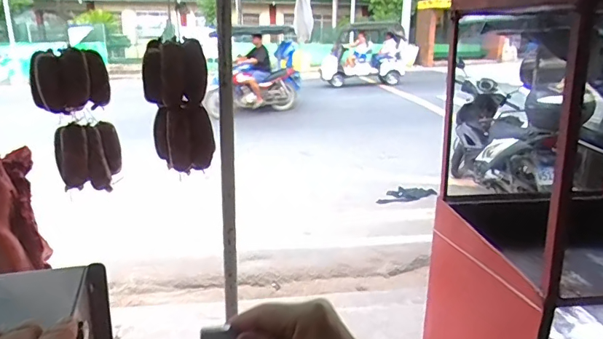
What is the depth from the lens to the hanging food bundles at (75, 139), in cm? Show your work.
Edge pixels: (71, 47), (95, 189)
Physical size parallel to the image plane ~ 18.9 cm
Size in the image = sqrt((95 - 71)**2 + (189 - 47)**2) = 144 px
Focal length ~ 460 px
Depth = focal length * physical size / size in the image = 460 * 18.9 / 144 = 60.4 cm
